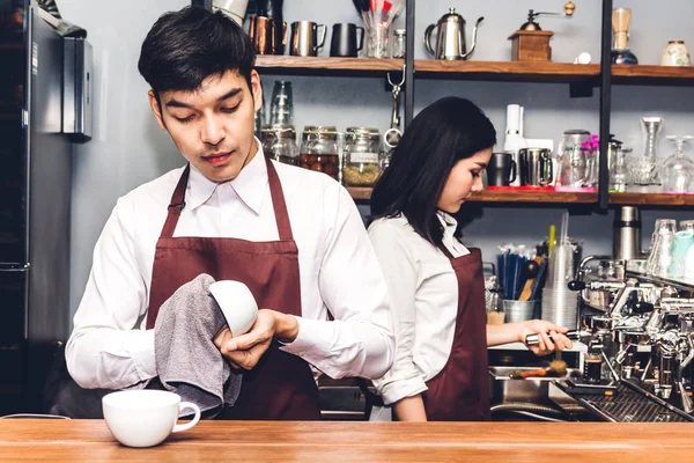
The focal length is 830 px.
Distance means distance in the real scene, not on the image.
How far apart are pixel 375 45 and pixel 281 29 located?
0.36 metres

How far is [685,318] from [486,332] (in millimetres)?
509

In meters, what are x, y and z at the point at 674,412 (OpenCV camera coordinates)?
(0.83, 0.46, 2.09)

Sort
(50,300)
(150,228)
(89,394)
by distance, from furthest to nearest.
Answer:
(50,300)
(89,394)
(150,228)

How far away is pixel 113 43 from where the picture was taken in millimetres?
3332

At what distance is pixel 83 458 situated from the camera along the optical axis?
112cm

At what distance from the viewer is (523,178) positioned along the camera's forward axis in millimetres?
3168

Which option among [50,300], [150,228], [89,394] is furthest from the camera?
[50,300]

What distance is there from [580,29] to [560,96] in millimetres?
290

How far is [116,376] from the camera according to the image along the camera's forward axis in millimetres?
1552

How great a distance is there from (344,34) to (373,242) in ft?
4.26

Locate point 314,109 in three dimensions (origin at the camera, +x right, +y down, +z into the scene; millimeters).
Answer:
(-137, -506, 3434)

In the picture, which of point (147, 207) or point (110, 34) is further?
point (110, 34)

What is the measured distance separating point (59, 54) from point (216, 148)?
1.69 metres

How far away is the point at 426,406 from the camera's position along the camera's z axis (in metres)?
2.07

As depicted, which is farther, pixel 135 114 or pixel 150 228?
pixel 135 114

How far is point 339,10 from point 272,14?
365 millimetres

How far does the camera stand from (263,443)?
1197 mm

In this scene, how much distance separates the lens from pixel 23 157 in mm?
2621

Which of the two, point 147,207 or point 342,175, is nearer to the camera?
point 147,207

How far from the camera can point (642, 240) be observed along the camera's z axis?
3.47m

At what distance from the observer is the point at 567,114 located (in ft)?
11.4

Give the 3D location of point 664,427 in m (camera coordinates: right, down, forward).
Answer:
(0.52, 0.32, 1.35)
